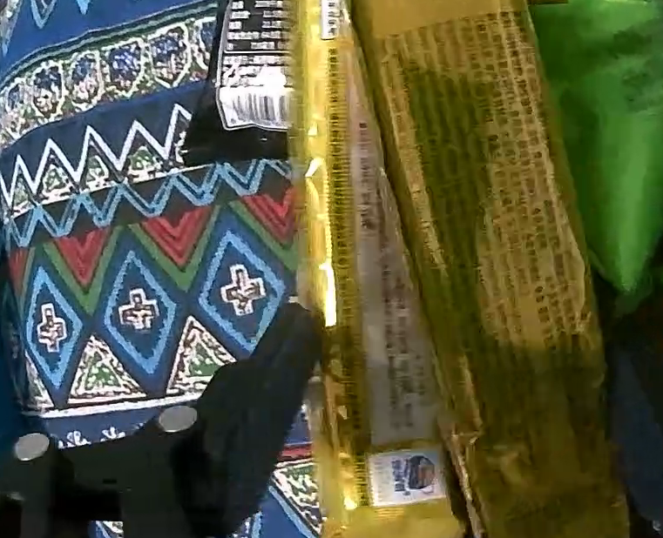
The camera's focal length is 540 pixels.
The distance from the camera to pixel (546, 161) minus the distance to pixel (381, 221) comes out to -3 cm.
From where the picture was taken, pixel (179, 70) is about 18 cm away.
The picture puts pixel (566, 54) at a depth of 10 cm.
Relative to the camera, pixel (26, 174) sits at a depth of 18 cm.
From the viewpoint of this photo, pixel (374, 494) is 13 cm away.
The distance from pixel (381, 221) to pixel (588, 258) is 5 cm.
